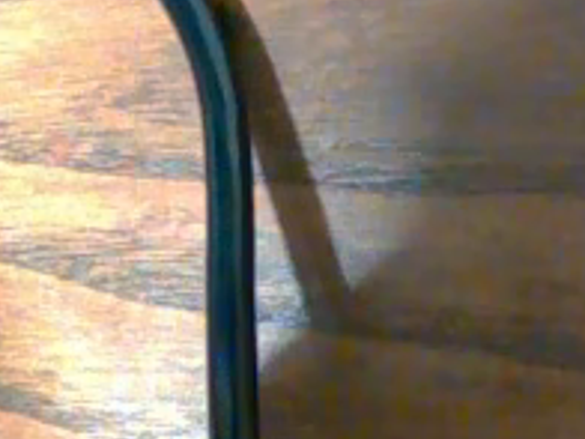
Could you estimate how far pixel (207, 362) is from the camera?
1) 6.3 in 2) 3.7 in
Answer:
2
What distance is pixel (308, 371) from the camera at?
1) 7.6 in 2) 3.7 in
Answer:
2
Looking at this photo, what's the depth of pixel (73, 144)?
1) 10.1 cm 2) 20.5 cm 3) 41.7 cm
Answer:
1
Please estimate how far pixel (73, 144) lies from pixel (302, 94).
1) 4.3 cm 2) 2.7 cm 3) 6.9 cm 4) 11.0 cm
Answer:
2
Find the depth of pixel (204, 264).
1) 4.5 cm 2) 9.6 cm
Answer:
2
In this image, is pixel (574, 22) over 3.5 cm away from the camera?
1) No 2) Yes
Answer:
2
